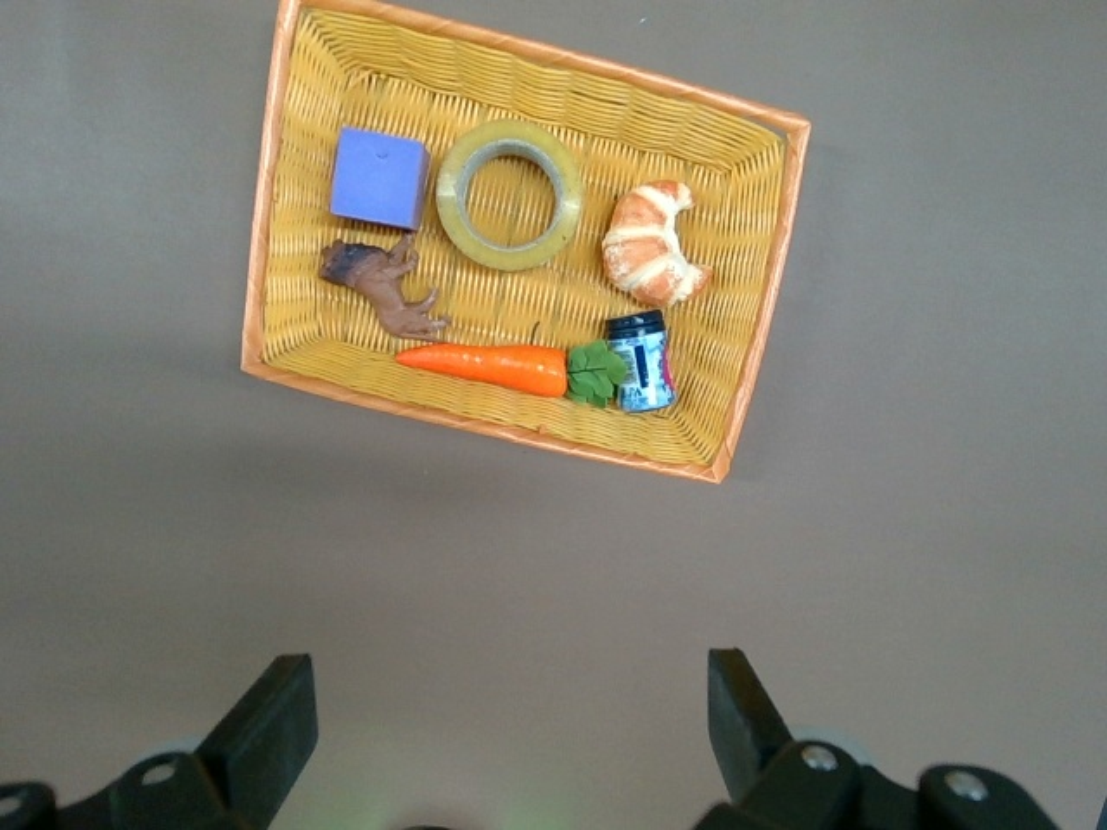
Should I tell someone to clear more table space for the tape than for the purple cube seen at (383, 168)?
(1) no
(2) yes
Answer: (2) yes
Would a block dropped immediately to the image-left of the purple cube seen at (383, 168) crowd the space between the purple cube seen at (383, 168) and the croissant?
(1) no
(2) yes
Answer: (1) no
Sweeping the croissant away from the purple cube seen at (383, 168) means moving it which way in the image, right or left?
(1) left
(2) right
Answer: (2) right
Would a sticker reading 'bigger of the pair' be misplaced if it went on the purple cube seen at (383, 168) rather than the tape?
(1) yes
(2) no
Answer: (1) yes
